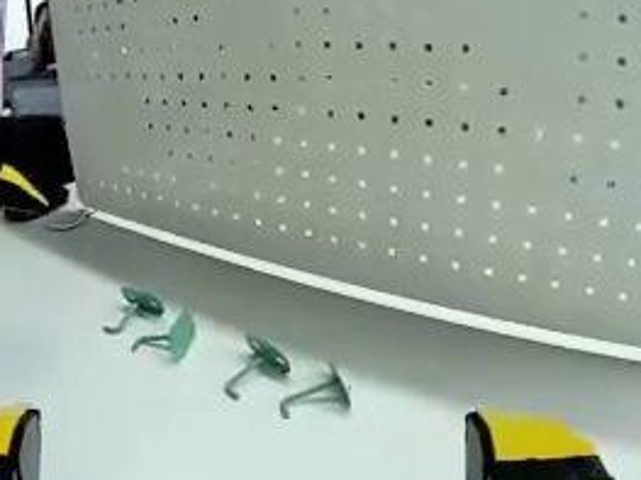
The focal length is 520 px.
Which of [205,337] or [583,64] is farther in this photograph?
[205,337]

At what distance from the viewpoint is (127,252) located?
1.686ft

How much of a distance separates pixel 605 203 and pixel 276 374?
24.7 centimetres

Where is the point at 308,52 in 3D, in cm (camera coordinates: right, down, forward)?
(-0.7, -13.9, 36.6)

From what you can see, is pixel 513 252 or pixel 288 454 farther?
pixel 513 252

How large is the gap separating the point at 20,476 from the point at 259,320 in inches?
12.89

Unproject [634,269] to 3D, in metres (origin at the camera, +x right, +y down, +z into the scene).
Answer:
(0.216, 0.026, 0.306)

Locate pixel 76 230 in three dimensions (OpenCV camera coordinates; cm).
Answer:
(-28.8, -0.7, 56.7)

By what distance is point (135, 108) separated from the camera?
1.596ft

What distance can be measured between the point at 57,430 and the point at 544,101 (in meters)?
0.370

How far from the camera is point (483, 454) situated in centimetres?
9.7

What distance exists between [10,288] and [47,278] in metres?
0.040

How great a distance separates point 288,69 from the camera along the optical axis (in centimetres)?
38.0

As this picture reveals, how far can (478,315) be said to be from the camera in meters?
0.382

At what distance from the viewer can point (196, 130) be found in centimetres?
45.5

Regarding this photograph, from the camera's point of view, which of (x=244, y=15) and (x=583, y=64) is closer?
(x=583, y=64)

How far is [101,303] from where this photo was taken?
42.4 centimetres

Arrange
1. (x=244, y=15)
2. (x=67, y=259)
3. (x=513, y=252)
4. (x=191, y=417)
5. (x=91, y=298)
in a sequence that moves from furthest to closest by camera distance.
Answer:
(x=67, y=259)
(x=91, y=298)
(x=244, y=15)
(x=513, y=252)
(x=191, y=417)

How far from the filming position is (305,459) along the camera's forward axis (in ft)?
0.910

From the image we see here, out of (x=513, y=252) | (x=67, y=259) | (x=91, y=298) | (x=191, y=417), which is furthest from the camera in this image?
(x=67, y=259)

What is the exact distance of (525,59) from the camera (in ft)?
0.957

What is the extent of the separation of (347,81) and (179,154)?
0.649 feet

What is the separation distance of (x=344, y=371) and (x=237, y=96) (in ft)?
0.779
